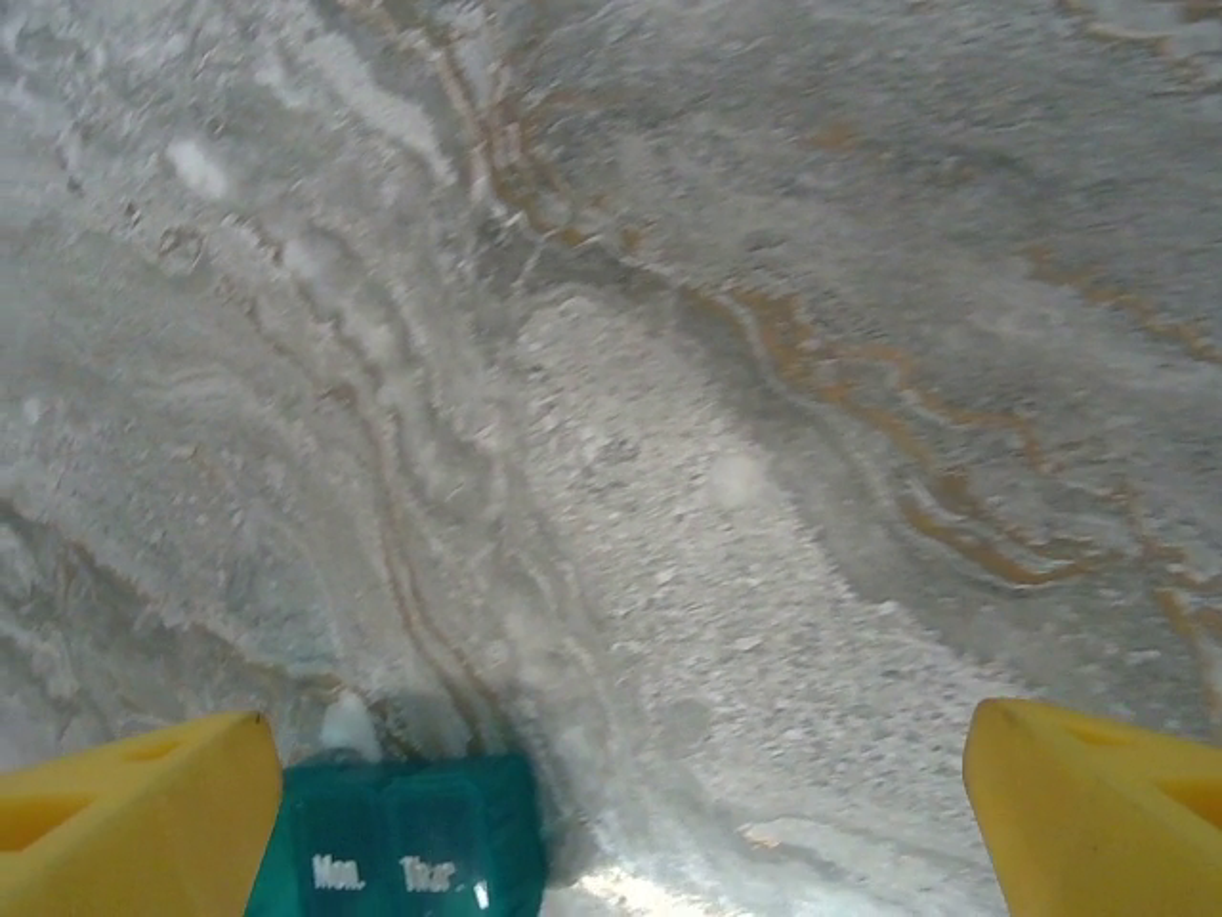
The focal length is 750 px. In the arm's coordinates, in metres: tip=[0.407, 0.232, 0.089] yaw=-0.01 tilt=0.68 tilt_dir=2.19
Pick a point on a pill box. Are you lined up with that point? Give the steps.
Pill box: at (411, 849)
Where the gripper would land, going straight down: (763, 652)
Offset right in the picture ≈ -0.075 m
Offset up in the picture ≈ -0.044 m
Picture right, in the arm's axes = (cos(yaw), sin(yaw)) = (cos(-0.01), sin(-0.01)) = (1.000, -0.010)
Picture up, in the arm's axes = (-sin(yaw), cos(yaw)) = (0.010, 1.000)
Move = offset right · picture right + offset up · picture up = -0.075 · (1.000, -0.010) + (-0.044) · (0.010, 1.000) = (-0.075, -0.043) m
Target = tip + move = (0.407, 0.232) + (-0.075, -0.043) = (0.332, 0.189) m
Length of the move = √((-0.075)² + (-0.043)²) = 0.086 m
Lined up (within 0.02 m)? 0.086 ≥ 0.02, so no
